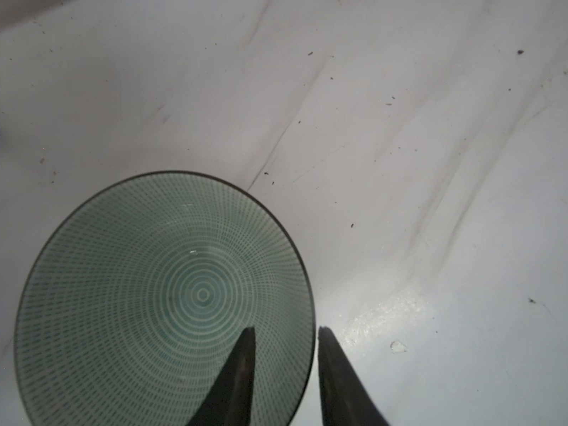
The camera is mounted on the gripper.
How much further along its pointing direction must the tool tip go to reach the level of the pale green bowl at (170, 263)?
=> 0.045 metres
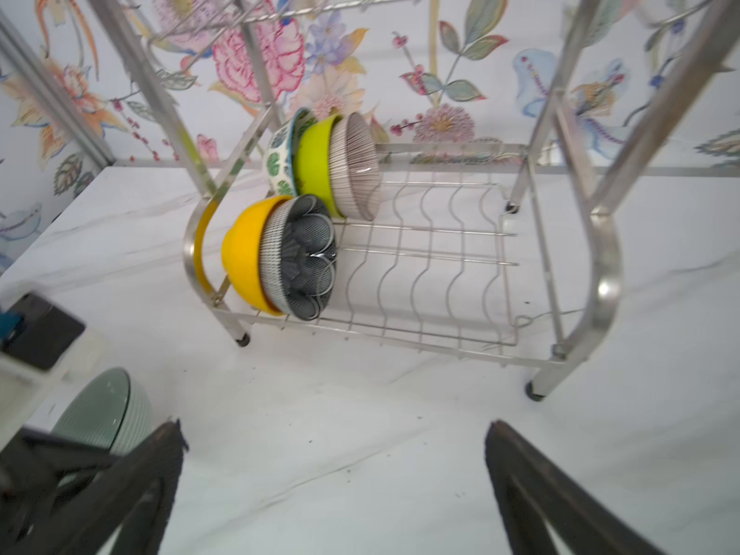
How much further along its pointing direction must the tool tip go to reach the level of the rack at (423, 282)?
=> 0.265 metres
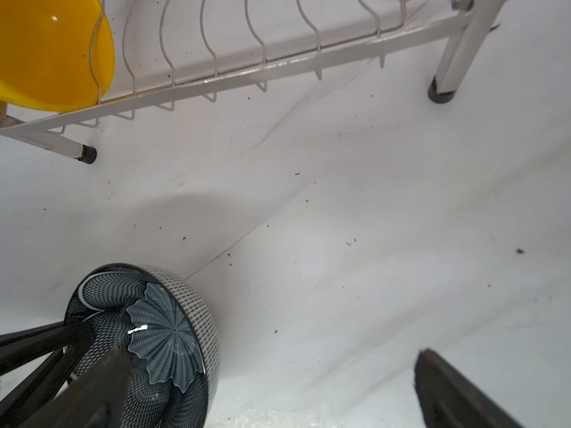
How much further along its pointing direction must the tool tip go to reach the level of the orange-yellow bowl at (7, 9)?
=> 0.161 metres
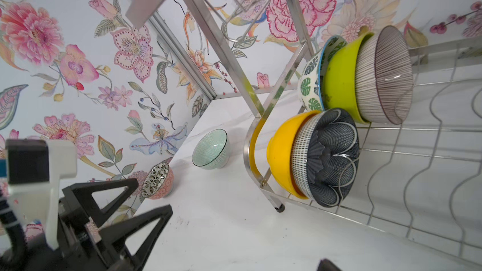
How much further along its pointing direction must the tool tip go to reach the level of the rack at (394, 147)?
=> 0.204 metres
